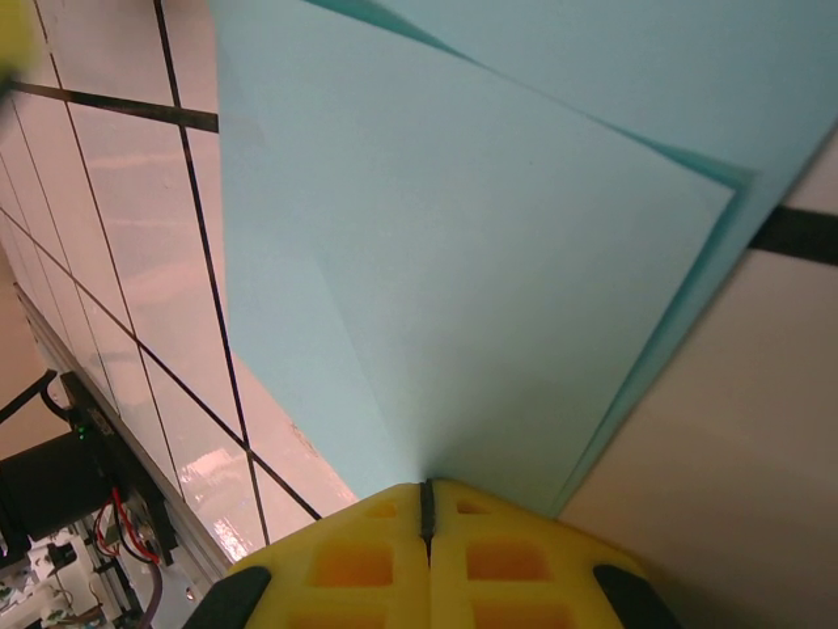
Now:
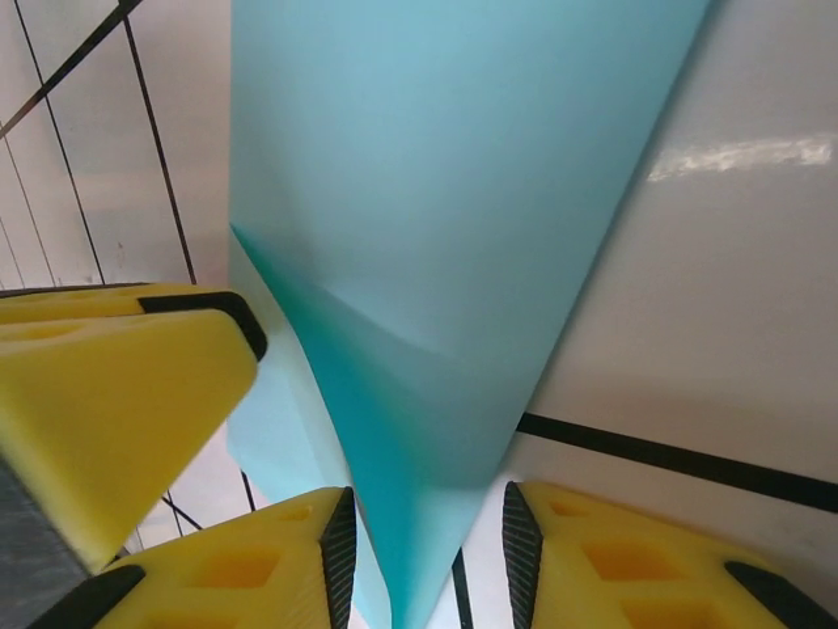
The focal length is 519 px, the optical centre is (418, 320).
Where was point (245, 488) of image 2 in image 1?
[219, 324]
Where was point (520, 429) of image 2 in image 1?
[757, 243]
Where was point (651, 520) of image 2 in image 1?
on the gripper
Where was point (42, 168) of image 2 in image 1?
out of view
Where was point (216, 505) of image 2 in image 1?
[184, 343]
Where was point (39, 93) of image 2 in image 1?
out of view
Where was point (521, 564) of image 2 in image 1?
on the gripper
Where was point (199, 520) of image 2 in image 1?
[165, 360]
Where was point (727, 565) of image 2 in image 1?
on the gripper
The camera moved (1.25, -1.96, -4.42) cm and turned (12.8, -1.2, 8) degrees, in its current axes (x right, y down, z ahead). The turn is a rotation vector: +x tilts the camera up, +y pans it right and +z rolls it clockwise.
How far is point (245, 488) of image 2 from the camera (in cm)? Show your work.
Match in image 1: (219, 324)
Lens distortion: small
Corrected for the turn = (219, 324) rotated by (-12.8, 1.2, -8) degrees = (236, 469)
Parallax in y = 469 - 488 = -19 px
Pixels from centre = 469 - 320 = 149 px
Depth = (focal length * move down - pixels from centre * move ahead) / parallax = (519 * (-1.96) - 149 * (-4.42)) / (-19) = (-1017.24 - (-658.58)) / (-19) = -358.66 / (-19) = 18.9 cm
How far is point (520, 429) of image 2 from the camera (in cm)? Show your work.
Match in image 1: (757, 243)
Lens distortion: small
Corrected for the turn = (757, 243) rotated by (-12.8, 1.2, -8) degrees = (760, 312)
Parallax in x = 760 - 520 = 240 px
Pixels from centre = 760 - 418 = 342 px
Depth = (focal length * move right - pixels from centre * move ahead) / parallax = (519 * 1.25 - 342 * (-4.42)) / 240 = (648.75 - (-1511.64)) / 240 = 2160.39 / 240 = 9.0 cm
